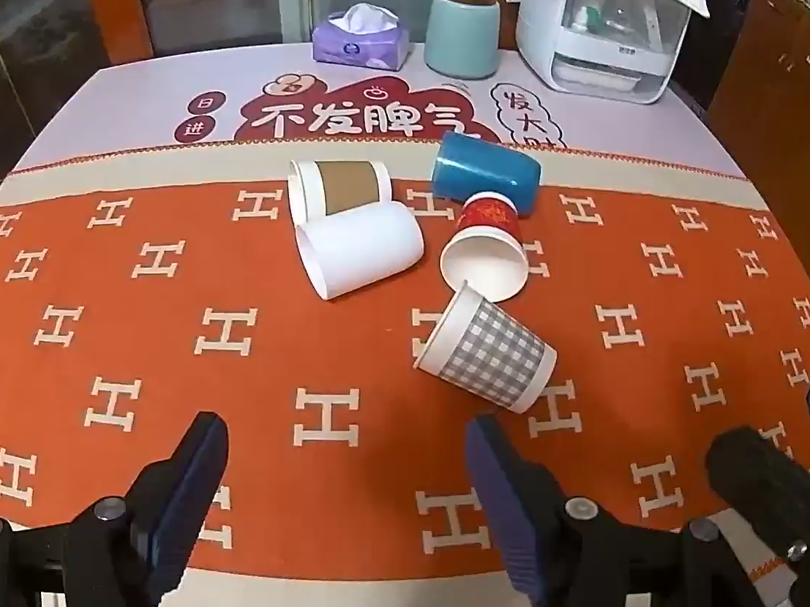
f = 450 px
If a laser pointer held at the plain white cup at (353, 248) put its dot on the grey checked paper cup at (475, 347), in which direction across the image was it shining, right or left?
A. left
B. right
B
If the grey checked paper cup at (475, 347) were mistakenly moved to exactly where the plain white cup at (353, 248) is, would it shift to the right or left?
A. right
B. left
B
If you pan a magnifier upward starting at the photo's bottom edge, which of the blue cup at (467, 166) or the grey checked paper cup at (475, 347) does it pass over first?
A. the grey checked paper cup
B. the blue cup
A
